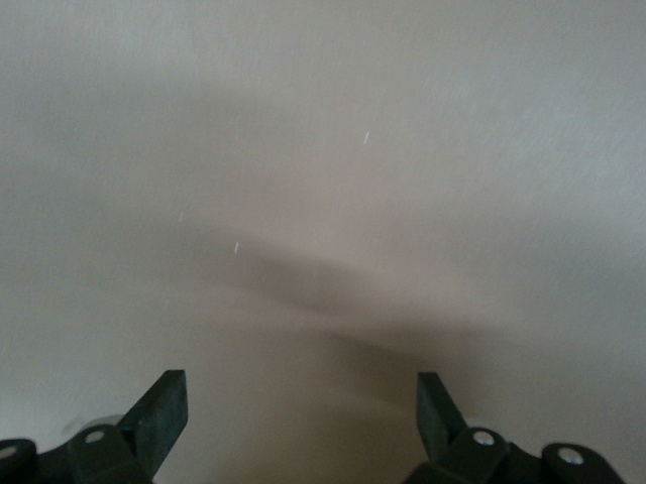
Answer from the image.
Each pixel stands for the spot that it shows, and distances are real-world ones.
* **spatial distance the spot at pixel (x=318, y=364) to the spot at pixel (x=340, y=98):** 159 millimetres
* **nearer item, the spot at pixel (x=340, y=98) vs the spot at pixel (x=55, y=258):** the spot at pixel (x=340, y=98)
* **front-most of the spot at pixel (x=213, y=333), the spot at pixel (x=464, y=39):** the spot at pixel (x=464, y=39)
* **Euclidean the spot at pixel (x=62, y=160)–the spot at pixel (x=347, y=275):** 173 millimetres
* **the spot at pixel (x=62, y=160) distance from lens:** 215 millimetres
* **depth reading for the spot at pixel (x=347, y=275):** 229 millimetres
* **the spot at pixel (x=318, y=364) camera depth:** 248 millimetres
